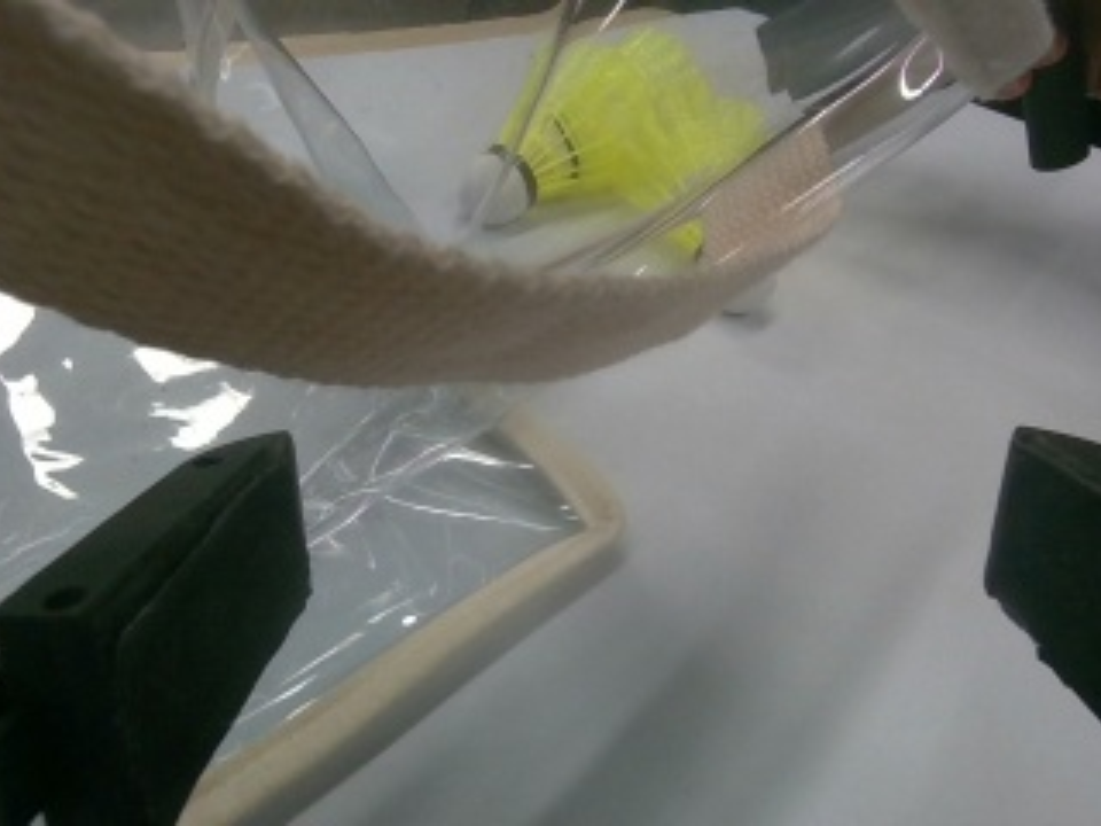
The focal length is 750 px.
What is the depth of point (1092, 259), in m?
0.37
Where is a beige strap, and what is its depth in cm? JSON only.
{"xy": [43, 170], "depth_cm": 4.3}
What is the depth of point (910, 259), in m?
0.33
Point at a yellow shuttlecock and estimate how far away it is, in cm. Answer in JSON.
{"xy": [634, 129], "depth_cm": 29.5}
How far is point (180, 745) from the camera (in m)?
0.07
